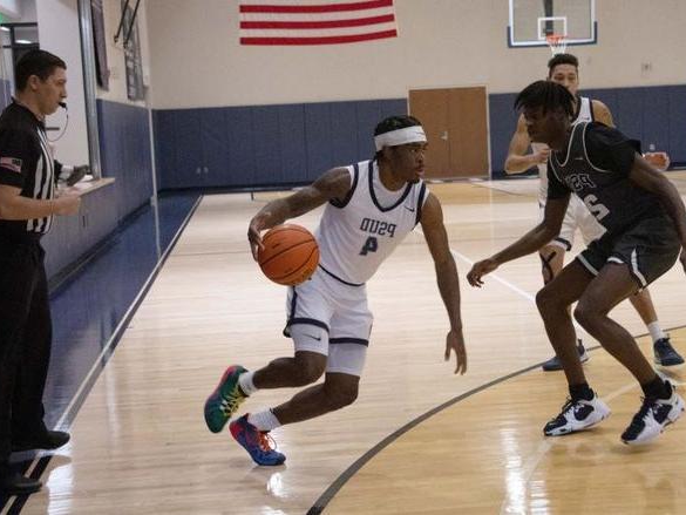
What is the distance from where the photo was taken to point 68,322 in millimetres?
8884

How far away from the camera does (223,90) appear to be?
2743 centimetres

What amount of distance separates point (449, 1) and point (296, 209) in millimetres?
23739

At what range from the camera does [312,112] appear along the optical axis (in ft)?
90.4

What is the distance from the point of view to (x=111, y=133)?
17.5m

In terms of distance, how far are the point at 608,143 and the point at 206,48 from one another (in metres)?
23.5

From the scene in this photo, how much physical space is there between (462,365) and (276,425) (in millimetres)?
854

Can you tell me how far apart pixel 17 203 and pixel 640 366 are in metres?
2.73

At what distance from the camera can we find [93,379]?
6705 mm

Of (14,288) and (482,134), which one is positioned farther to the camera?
(482,134)

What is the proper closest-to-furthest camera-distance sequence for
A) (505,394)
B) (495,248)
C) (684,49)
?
(505,394)
(495,248)
(684,49)

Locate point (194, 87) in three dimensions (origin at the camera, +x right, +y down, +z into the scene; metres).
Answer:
(-3.77, -4.31, 27.39)

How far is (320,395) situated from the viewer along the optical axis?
4.62 m

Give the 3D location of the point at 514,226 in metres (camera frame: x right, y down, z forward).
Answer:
(2.36, -0.42, 14.91)

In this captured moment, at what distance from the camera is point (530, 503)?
4.06 m

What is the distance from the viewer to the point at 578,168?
4773 mm

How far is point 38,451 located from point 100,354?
92.8 inches

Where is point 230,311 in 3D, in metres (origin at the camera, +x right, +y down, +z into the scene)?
(-0.96, 0.46, 9.19)

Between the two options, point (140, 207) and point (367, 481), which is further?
point (140, 207)

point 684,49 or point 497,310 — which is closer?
point 497,310

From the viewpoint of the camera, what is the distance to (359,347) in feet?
15.2

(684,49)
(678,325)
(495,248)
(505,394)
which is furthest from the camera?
(684,49)

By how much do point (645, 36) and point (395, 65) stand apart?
6392 millimetres
